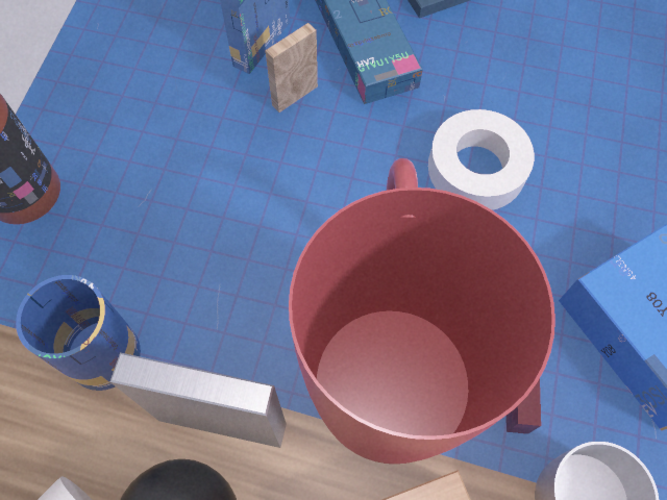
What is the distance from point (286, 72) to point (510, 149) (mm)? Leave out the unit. 143
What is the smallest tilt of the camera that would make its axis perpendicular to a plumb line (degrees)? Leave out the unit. 66
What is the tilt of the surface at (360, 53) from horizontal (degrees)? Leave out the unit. 0
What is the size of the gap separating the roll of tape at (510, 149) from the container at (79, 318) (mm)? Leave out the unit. 196
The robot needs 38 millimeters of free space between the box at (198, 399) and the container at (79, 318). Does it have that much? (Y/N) N
